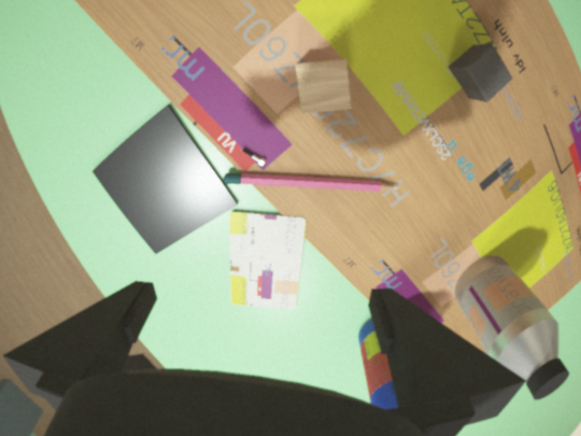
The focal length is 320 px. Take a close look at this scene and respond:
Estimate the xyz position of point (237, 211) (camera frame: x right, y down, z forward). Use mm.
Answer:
(-38, -5, 223)

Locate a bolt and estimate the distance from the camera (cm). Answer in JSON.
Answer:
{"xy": [254, 157], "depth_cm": 19.9}

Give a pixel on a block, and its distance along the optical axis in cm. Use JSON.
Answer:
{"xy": [481, 72], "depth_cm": 14.9}

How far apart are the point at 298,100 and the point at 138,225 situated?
0.498ft

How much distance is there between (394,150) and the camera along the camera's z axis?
198 millimetres

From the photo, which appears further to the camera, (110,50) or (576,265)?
(576,265)

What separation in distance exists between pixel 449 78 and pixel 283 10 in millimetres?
115

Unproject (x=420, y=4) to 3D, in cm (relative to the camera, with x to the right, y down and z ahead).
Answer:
(8.2, -13.3, 15.5)

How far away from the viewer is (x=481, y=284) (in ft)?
0.711

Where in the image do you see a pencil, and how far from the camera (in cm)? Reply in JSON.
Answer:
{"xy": [307, 182], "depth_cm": 20.2}

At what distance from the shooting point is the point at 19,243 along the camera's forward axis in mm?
1093

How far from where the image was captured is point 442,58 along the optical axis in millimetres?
170

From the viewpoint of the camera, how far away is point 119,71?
17.8cm

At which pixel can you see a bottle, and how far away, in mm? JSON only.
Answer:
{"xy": [512, 324], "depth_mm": 172}

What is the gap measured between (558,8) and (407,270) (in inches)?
10.06

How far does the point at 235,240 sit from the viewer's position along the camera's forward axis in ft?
0.752

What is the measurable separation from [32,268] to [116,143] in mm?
1496

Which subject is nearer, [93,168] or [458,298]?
[93,168]

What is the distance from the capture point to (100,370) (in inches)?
2.69

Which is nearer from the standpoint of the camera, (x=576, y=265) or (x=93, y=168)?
(x=93, y=168)

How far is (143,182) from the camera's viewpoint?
21.0 cm

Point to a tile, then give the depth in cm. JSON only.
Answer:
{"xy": [164, 182], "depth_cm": 21.0}

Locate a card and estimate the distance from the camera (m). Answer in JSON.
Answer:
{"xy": [265, 259], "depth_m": 0.236}
